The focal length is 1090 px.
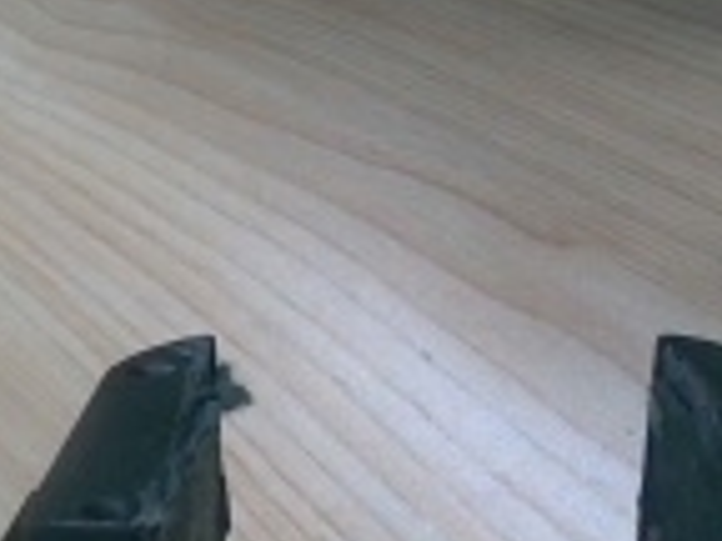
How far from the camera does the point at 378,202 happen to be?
0.760 feet

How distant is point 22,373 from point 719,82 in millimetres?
158

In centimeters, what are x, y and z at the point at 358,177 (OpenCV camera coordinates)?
(-0.1, -1.9, 23.7)

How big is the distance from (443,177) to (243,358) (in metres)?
0.056

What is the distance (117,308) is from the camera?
0.785 feet

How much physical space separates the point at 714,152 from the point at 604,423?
2.35 inches

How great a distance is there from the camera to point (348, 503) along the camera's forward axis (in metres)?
0.194

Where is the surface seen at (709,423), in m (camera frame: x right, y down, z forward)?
(0.028, 0.013, 0.088)

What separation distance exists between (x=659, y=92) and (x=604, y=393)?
68mm

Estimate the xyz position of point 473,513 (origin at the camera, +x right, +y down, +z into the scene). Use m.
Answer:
(0.019, 0.042, 0.185)

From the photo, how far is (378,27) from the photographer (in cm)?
26.2

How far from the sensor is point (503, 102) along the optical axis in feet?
0.773

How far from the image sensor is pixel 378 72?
0.830 feet

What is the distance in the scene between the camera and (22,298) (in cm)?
25.1

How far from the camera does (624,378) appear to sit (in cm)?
19.1

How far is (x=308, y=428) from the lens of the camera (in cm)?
20.6
